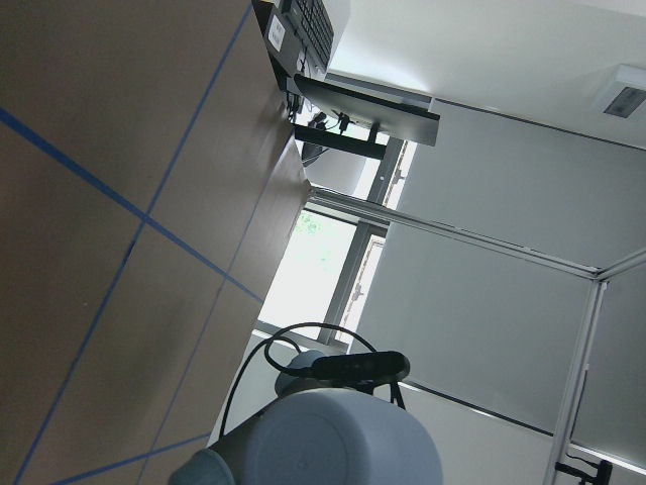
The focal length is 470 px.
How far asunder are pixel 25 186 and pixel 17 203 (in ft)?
0.066

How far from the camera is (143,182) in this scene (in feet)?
2.283

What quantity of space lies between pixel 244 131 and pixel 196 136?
16.8 cm

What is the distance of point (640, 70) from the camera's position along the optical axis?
206.8 cm

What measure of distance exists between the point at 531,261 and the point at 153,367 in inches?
55.06

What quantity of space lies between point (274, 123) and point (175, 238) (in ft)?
1.217

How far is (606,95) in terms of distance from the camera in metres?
2.219

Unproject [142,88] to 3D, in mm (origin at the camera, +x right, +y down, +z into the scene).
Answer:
(-239, -207, 620)

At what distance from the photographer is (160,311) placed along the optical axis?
0.829 m

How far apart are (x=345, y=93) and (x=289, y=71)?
166mm

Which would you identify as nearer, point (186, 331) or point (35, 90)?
point (35, 90)

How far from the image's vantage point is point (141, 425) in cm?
88.4

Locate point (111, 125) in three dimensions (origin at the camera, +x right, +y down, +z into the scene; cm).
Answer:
(-26.8, -15.1, 59.4)

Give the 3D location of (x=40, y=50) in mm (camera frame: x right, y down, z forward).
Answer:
(-279, -192, 461)

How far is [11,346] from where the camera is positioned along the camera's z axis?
1.789 feet

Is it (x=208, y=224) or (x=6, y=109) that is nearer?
(x=6, y=109)

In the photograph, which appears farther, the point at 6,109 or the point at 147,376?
the point at 147,376

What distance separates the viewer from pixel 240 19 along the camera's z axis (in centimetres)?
77.1

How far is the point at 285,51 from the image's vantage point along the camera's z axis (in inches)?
42.39

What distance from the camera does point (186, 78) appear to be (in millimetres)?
693

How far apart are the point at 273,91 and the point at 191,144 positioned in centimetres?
28.6

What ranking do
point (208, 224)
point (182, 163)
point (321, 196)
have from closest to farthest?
point (182, 163), point (208, 224), point (321, 196)

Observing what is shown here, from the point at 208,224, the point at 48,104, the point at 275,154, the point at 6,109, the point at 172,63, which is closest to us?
the point at 6,109
